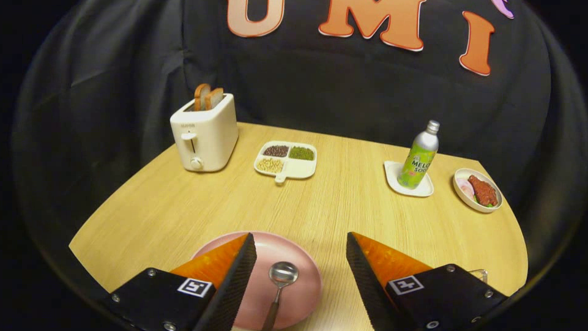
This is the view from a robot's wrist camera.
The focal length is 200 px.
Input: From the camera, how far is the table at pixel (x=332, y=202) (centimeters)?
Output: 43.6 cm from the camera.
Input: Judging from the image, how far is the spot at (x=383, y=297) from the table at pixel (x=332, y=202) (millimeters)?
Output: I get 373 mm.
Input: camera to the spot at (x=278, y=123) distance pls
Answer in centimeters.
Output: Roughly 85.0 cm.
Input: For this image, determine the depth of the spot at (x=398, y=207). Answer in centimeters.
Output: Roughly 40.7 cm from the viewpoint.
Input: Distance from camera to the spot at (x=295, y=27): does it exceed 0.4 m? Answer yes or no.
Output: Yes
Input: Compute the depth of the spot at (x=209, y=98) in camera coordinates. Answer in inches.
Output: About 17.8 in from the camera.
